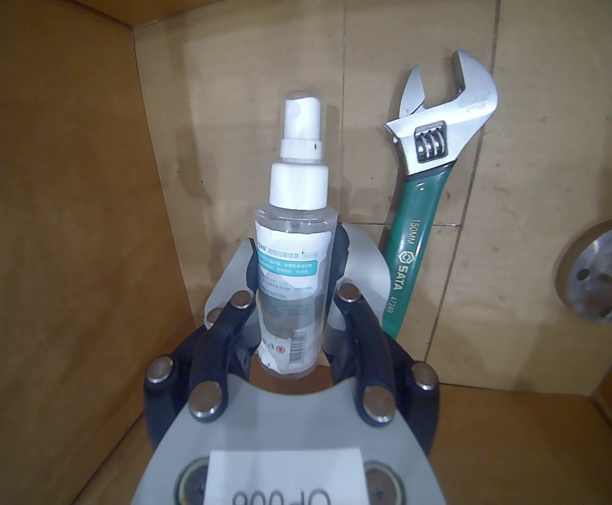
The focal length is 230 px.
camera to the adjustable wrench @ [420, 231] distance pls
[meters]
approx. 0.114 meters
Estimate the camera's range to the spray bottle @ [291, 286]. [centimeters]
approx. 10.5 centimeters
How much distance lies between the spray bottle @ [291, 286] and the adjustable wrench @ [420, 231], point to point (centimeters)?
approx. 7.1 centimeters
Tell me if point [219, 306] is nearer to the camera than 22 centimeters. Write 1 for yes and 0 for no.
1
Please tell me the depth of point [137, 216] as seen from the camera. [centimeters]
approx. 13.1 centimeters
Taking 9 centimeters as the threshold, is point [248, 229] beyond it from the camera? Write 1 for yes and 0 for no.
1
